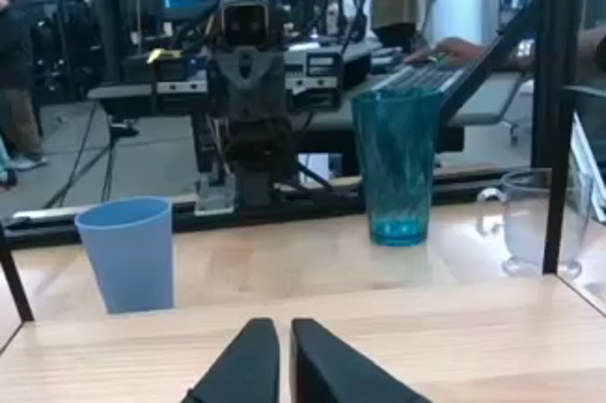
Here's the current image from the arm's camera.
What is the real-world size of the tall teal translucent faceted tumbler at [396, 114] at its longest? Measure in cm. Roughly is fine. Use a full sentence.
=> From one end to the other, the tall teal translucent faceted tumbler at [396, 114] is roughly 16 centimeters.
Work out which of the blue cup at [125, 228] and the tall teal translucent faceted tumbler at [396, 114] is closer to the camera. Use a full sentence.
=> Of the blue cup at [125, 228] and the tall teal translucent faceted tumbler at [396, 114], the lower depth value goes to the blue cup.
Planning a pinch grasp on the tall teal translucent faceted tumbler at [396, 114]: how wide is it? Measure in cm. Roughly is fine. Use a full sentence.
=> To fit around the tall teal translucent faceted tumbler at [396, 114], the fingers should spread 7 centimeters.
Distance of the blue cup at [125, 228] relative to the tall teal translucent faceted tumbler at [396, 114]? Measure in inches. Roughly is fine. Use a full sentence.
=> The tall teal translucent faceted tumbler at [396, 114] and the blue cup at [125, 228] are 12 inches apart.
